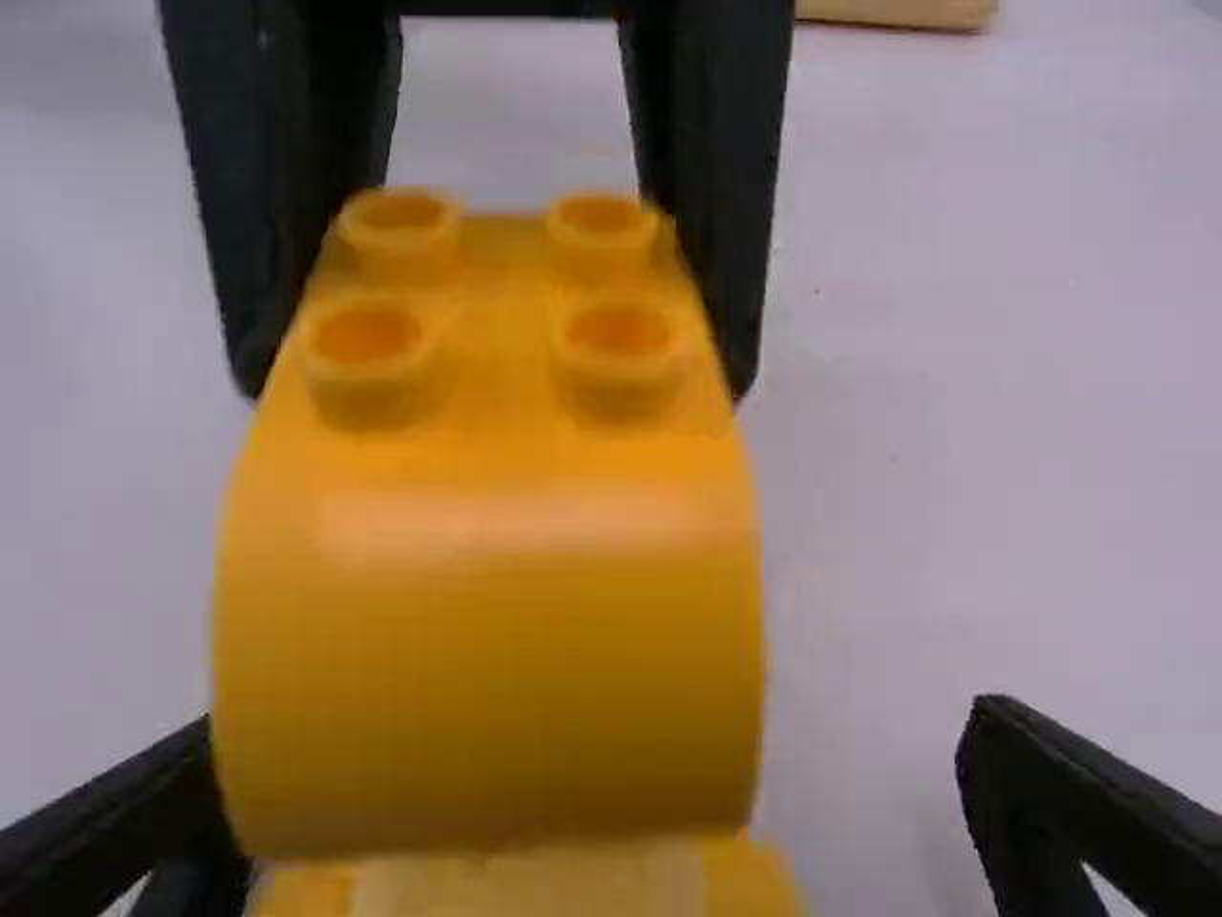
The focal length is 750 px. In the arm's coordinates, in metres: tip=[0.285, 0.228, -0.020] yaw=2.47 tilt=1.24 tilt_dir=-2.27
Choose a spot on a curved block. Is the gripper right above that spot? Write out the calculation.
Curved block: at (485, 650)
Going straight down, the gripper lands at: (618, 742)
Gap right in the picture: about -0.012 m
Gap up in the picture: about -0.020 m (measured in the arm's xy plane; from this camera angle, the point appears above the landing spot)
Picture right, in the arm's axes = (cos(yaw), sin(yaw)) = (cos(2.47), sin(2.47)) = (-0.783, 0.622)
Picture up, in the arm's axes = (-sin(yaw), cos(yaw)) = (-0.622, -0.783)
Move = gap right * picture right + gap up * picture up = -0.012 * (-0.783, 0.622) + (-0.020) * (-0.622, -0.783) = (0.022, 0.008) m
Goal = tip + move = (0.285, 0.228) + (0.022, 0.008) = (0.307, 0.236) m
Distance to move = sqrt(0.022^2 + 0.008^2) = 0.023 m
Lined up (within 0.02 m)? 0.023 >= 0.02, so no
